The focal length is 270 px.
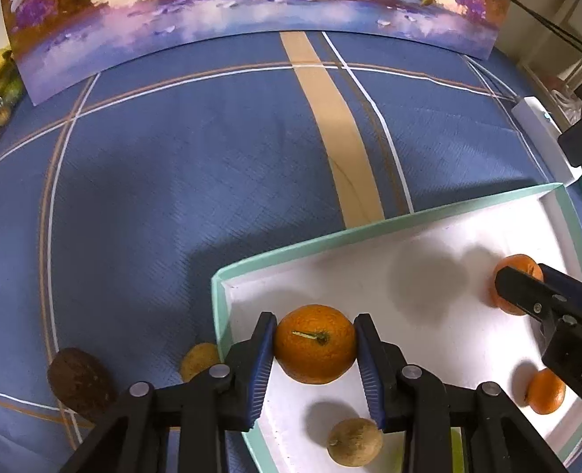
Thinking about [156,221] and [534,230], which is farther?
[534,230]

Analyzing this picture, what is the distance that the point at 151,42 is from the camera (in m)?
0.186

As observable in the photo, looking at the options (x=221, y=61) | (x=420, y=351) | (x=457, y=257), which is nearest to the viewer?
(x=420, y=351)

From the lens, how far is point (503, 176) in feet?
0.571

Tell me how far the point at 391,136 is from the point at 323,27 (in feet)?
0.516

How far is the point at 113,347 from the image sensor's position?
0.116 metres

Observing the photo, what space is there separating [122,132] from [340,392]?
0.707 ft

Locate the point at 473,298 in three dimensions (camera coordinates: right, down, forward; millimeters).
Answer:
(113, 38, 138)

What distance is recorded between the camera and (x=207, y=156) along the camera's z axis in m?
0.154

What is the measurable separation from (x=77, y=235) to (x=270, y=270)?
0.419 feet

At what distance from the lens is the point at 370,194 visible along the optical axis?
6.03 inches

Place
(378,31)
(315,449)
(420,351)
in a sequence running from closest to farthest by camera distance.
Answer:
(315,449) → (420,351) → (378,31)

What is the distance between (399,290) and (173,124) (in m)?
0.176

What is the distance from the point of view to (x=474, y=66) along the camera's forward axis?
0.243 meters

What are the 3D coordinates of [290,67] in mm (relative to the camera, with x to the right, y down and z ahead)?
(-3, -137, 189)

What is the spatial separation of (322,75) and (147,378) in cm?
23.4

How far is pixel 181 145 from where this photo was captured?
15.6 cm

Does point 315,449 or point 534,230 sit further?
point 534,230

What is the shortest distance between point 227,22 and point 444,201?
24.5 centimetres

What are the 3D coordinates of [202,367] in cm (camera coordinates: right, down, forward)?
(-3.9, 5.6, 10.3)

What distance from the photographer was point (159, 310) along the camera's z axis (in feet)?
0.410

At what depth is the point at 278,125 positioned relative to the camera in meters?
0.164

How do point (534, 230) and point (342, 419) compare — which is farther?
point (534, 230)
